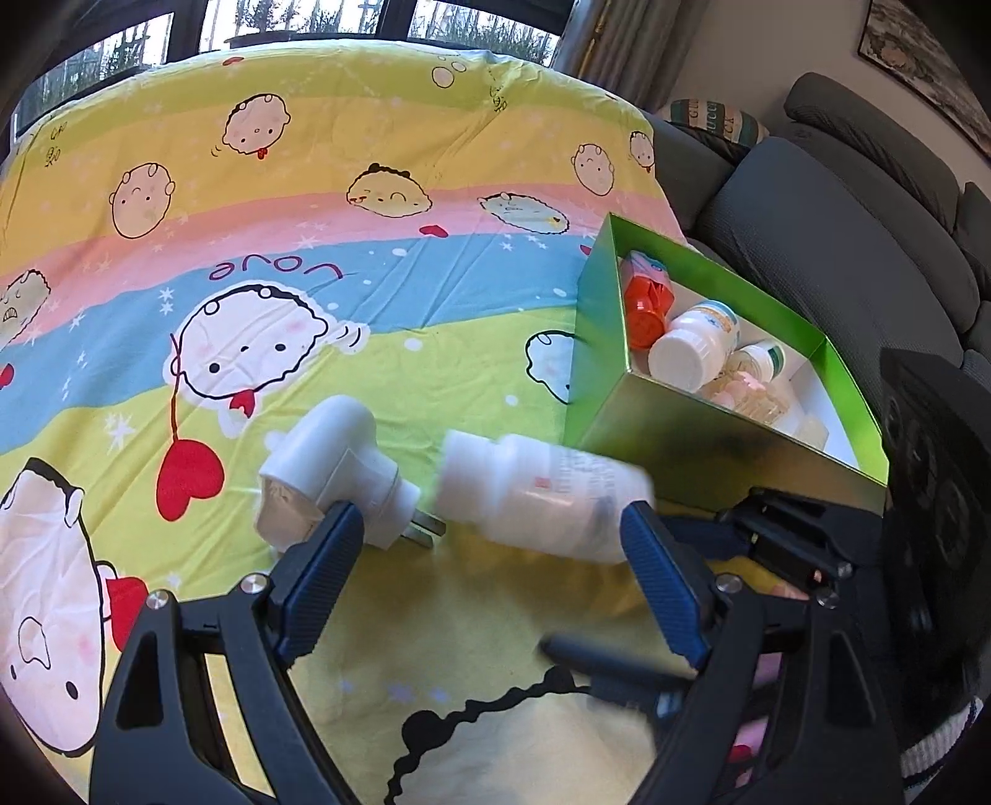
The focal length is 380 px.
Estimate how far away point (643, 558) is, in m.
0.094
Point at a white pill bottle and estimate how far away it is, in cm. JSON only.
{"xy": [539, 499], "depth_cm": 13.9}
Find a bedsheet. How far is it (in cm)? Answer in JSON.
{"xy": [372, 298], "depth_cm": 24.0}
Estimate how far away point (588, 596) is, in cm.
14.9
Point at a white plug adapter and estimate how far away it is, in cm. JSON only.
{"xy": [335, 474], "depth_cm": 11.3}
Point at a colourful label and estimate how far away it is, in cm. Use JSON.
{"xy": [724, 318], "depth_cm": 24.7}
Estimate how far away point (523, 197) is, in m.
0.425
